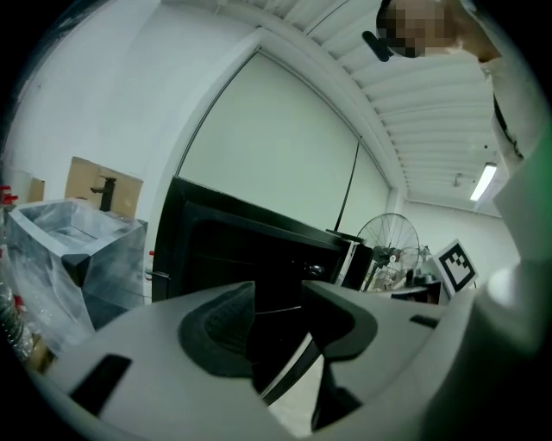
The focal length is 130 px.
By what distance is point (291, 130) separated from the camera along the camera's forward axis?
3.452ft

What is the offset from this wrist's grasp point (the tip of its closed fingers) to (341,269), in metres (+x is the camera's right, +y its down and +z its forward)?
(0.158, 0.079, 0.189)

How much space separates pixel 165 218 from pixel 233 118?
105.5cm

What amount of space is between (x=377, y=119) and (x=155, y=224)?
8.910ft

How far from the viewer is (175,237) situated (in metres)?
0.119

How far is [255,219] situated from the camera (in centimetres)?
16.6

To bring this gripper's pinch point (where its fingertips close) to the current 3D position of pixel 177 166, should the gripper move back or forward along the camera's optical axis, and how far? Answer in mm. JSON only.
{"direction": "forward", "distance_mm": 579}

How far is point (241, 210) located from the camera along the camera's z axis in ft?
0.506

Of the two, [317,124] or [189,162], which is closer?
[189,162]

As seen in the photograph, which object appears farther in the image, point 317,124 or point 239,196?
point 317,124

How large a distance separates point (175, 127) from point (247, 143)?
1.684 feet

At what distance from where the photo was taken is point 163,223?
0.110m

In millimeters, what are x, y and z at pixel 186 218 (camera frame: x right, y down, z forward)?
(-96, 1, 123)

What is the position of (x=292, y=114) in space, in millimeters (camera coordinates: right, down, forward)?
(151, -976, 1030)

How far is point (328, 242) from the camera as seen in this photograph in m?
0.257

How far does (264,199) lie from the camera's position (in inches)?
41.35

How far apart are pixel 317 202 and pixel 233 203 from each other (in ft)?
4.269

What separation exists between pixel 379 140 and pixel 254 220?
94.54 inches

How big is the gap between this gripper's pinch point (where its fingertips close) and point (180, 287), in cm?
12.9

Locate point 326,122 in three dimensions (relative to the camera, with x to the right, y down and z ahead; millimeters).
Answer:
(565, -1083, 1236)

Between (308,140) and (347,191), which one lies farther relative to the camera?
(347,191)

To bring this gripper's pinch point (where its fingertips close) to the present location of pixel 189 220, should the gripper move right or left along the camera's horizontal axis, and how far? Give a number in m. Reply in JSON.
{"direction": "left", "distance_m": 0.102}

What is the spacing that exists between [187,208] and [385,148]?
266.7cm

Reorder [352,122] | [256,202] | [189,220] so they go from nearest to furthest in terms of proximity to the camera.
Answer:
[189,220], [256,202], [352,122]

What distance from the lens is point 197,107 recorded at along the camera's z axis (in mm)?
549

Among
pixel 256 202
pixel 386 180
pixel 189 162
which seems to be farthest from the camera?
pixel 386 180

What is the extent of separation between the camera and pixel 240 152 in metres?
0.895
